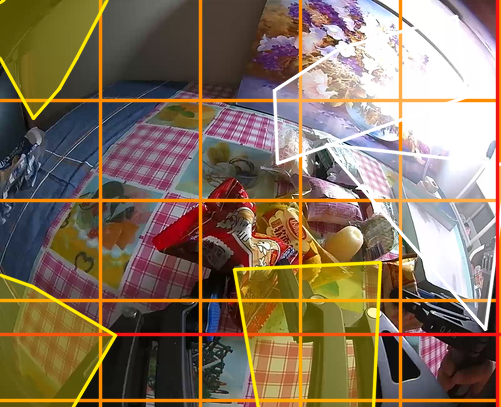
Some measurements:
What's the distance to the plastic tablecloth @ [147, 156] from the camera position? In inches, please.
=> 9.1 in
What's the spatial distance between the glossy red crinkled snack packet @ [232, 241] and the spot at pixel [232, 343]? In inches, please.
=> 4.1 in
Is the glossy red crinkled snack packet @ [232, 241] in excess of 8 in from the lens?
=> no
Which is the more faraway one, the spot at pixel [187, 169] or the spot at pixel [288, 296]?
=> the spot at pixel [187, 169]
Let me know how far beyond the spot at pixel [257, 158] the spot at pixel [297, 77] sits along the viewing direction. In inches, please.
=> 1.7 in
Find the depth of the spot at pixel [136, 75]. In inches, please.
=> 16.0 in
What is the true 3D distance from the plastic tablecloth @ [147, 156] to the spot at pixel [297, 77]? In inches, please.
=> 12.8 in
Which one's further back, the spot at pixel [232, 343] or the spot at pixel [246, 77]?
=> the spot at pixel [246, 77]
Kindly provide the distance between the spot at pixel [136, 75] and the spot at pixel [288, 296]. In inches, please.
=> 27.0 in
